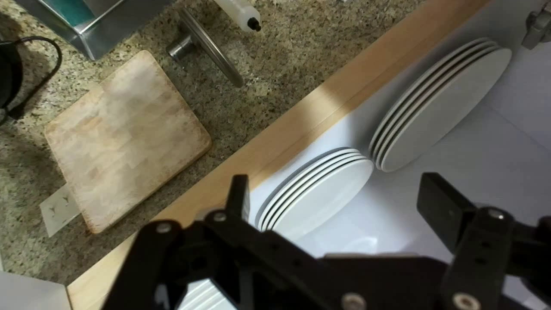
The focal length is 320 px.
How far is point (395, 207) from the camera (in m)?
0.636
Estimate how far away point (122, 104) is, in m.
0.848
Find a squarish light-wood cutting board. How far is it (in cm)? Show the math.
Pixel: (129, 137)
Opposite edges: (68, 184), (181, 95)
Span in the image = √((181 - 68)² + (184 - 95)²) = 144 px
True span ≈ 36.1 cm
Distance from the camera = focal length × true span / span in the image = 320 × 36.1 / 144 = 80.2 cm
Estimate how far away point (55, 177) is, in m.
0.817
